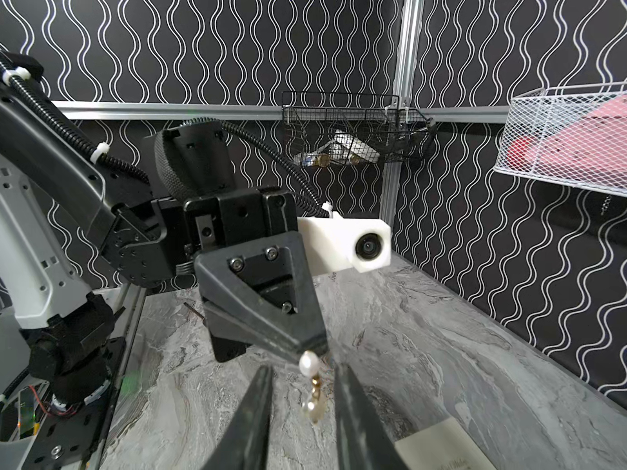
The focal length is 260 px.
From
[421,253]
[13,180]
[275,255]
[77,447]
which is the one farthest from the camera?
[421,253]

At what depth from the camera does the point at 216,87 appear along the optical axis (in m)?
0.580

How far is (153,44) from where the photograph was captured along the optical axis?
51.3 cm

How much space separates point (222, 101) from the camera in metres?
0.594

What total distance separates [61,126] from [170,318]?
43.3cm

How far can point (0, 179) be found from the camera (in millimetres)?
276

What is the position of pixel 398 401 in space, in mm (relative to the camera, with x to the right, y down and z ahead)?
(132, 241, 418)

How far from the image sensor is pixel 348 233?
0.733 feet

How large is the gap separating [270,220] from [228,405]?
0.342 meters

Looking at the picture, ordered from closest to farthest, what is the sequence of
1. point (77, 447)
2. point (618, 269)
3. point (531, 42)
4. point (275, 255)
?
point (275, 255) < point (77, 447) < point (618, 269) < point (531, 42)

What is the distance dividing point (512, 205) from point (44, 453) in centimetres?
84.2

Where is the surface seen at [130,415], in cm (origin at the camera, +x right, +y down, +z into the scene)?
(-26.8, 24.7, 38.1)

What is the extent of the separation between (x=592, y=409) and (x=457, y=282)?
31.3 centimetres

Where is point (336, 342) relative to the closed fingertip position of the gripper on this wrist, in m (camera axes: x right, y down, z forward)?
(0.045, 0.146, 0.423)

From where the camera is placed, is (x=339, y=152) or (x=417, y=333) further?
(x=339, y=152)

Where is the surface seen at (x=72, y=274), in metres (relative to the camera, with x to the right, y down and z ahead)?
(-0.327, 0.050, 0.347)

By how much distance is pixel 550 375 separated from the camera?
1.532ft

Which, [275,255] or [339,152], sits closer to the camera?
[275,255]

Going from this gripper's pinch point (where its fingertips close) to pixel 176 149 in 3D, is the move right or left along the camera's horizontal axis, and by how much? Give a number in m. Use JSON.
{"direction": "left", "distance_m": 0.109}

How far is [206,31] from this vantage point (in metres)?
0.539

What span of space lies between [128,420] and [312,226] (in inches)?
15.80

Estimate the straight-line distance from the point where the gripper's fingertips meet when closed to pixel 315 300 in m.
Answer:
0.044

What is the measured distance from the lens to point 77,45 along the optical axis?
47.2cm

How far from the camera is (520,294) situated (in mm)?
559

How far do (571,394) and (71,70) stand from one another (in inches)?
40.29

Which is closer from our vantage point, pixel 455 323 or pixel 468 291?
pixel 455 323

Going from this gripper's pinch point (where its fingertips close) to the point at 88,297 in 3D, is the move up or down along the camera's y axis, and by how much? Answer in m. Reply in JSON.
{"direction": "down", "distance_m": 0.034}
